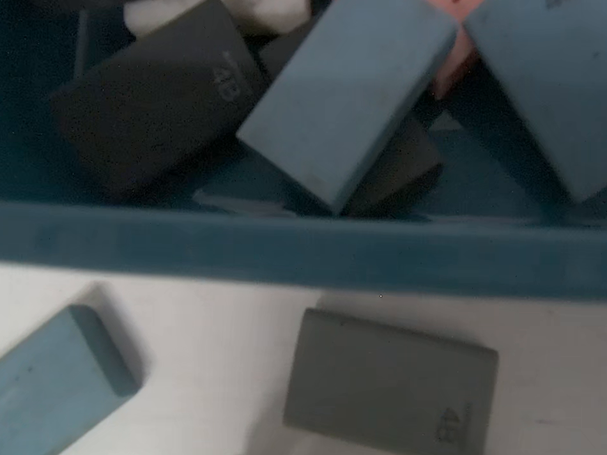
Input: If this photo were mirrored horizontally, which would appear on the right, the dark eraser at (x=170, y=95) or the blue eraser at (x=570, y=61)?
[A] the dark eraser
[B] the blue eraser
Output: [A] the dark eraser
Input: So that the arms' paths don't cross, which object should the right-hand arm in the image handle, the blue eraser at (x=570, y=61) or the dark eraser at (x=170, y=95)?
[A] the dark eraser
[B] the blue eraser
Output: [B] the blue eraser
